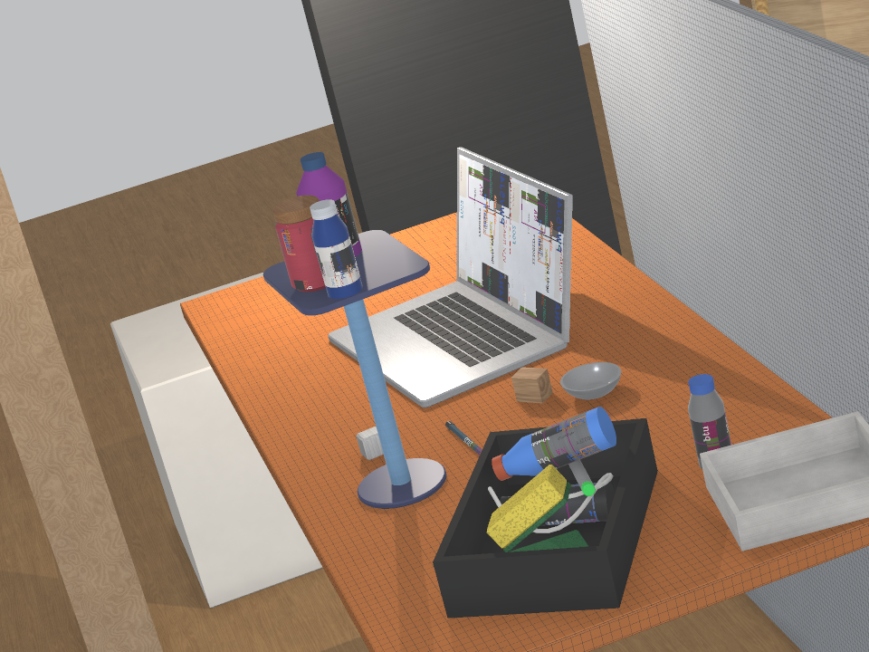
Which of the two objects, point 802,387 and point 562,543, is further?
point 802,387

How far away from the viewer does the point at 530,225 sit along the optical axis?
286.6 cm

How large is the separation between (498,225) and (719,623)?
97.7 centimetres

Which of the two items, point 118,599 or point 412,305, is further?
point 118,599

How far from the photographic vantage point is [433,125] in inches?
141.81

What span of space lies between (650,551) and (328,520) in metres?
0.456

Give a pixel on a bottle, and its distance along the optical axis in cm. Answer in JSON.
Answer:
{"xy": [707, 416], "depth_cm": 237.6}

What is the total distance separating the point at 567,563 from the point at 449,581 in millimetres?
140

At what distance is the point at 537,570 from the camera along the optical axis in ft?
7.161

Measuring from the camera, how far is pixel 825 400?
114.64 inches

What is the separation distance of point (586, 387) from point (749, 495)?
41.2 cm

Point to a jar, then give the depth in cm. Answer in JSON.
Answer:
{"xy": [299, 243], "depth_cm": 235.8}

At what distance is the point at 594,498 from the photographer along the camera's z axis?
2.328 meters

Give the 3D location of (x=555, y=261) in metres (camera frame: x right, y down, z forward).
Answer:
(0.172, -0.092, 2.812)

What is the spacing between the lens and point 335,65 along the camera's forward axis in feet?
11.522

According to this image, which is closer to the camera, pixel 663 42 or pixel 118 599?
pixel 663 42

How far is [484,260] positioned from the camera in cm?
301.9

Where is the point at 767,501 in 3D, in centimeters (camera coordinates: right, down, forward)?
(38.8, 20.4, 230.7)

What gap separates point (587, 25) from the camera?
340.2 cm
